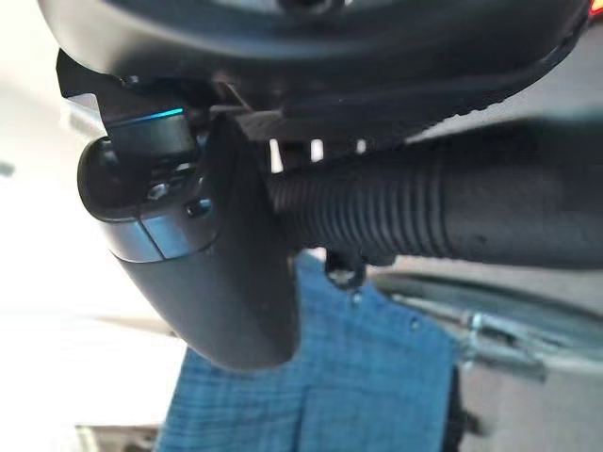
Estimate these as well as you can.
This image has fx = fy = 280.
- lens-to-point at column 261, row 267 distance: 72 mm.
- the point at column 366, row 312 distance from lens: 250 mm.
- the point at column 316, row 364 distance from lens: 208 mm.
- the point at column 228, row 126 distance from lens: 63 mm.
